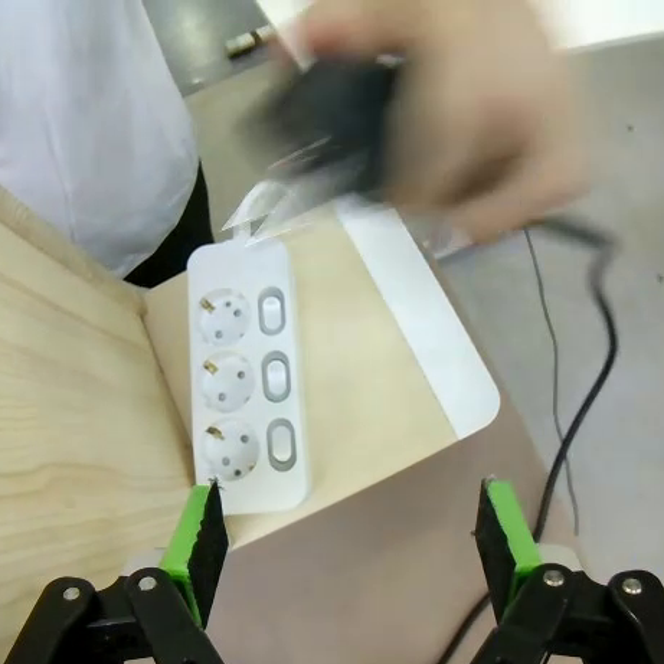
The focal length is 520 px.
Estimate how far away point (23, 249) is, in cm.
21.8
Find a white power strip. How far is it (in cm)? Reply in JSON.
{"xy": [245, 375], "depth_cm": 32.2}
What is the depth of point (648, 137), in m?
1.43
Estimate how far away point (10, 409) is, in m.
0.16
